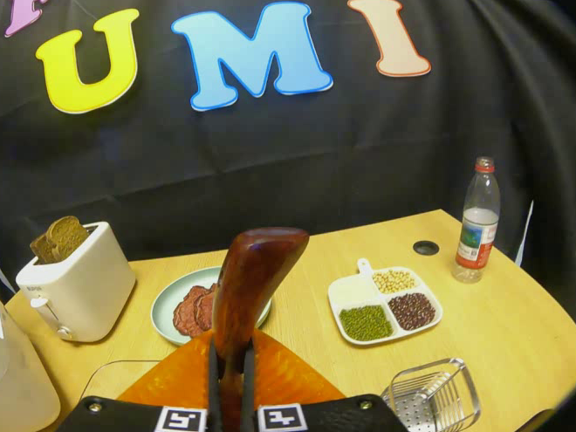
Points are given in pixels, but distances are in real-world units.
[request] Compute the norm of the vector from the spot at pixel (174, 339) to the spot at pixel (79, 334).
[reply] Approximately 17.5 cm.
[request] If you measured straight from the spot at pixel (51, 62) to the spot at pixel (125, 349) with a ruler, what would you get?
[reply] Approximately 84.1 cm.
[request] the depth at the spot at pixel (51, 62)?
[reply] Approximately 45.1 cm.
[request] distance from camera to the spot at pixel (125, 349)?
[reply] Approximately 35.4 cm.
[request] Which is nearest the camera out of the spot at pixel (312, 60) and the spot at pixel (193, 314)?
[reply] The spot at pixel (193, 314).
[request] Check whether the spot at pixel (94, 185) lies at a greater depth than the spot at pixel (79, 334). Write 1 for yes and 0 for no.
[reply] 1
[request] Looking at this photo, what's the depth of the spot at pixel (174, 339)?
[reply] Approximately 36.5 cm.
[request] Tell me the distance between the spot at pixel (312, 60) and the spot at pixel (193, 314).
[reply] Approximately 67.5 cm.
